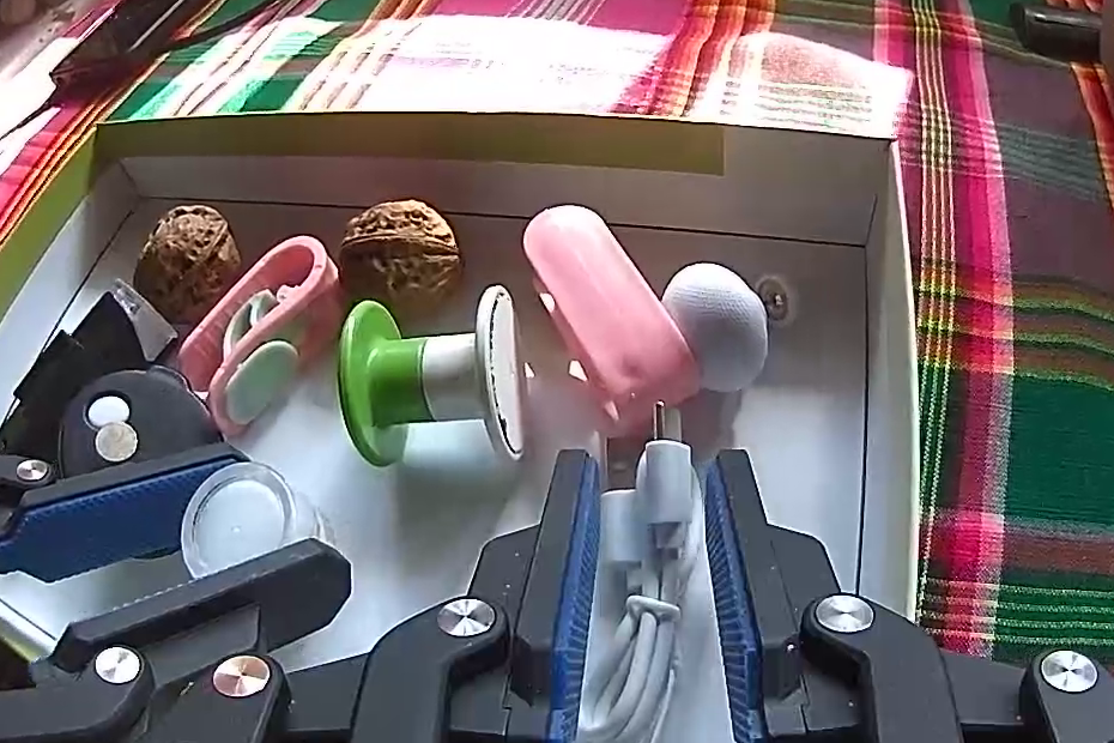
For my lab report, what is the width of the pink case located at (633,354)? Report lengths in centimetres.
About 2.0 cm
